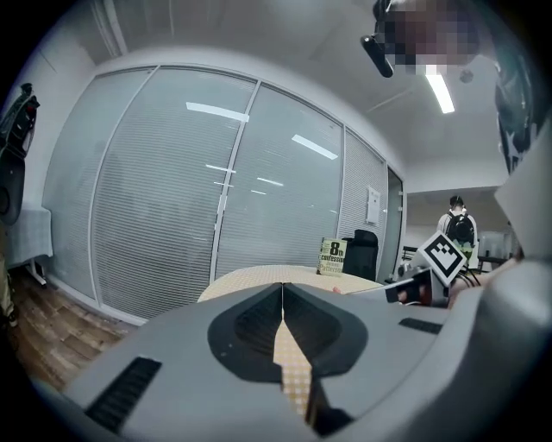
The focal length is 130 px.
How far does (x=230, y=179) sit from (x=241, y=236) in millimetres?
418

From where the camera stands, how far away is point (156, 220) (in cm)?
68.9

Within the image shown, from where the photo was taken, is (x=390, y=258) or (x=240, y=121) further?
(x=390, y=258)

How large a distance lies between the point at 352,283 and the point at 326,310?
80.6cm

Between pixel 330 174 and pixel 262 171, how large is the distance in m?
0.708

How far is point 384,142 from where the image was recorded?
1.723m

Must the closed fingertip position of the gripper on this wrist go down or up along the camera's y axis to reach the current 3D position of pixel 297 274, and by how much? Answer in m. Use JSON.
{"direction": "down", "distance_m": 0.276}

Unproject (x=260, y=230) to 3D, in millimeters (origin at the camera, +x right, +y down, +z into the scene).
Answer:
(-129, 75, 975)

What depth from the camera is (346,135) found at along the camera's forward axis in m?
1.331

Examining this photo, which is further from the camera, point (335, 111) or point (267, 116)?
point (335, 111)

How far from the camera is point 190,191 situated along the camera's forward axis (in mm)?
776

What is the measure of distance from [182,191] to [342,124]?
182.1cm

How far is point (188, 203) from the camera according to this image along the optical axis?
30.49 inches

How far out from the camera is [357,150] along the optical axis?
141.0cm

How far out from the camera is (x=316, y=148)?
1.158m

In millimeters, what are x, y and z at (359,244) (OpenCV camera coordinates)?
(850, 248, 1226)

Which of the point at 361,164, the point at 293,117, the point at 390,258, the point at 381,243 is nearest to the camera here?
the point at 293,117

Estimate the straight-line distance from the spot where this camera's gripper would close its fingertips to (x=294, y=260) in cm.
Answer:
103.2

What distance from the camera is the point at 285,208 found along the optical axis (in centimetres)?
104.5

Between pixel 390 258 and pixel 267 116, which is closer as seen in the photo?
pixel 267 116

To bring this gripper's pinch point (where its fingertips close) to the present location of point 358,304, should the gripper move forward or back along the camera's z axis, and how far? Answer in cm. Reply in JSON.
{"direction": "back", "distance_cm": 4.5}

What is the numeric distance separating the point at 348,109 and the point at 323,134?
33.57 inches

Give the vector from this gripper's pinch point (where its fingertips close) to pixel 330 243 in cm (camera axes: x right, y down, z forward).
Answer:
(33.9, 9.7, 70.7)

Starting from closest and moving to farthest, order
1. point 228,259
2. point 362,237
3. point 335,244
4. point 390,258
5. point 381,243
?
1. point 335,244
2. point 228,259
3. point 362,237
4. point 381,243
5. point 390,258

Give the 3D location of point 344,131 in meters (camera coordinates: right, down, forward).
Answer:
(0.802, -1.081, 1.291)

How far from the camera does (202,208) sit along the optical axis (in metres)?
0.813

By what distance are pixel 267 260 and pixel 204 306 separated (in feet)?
3.201
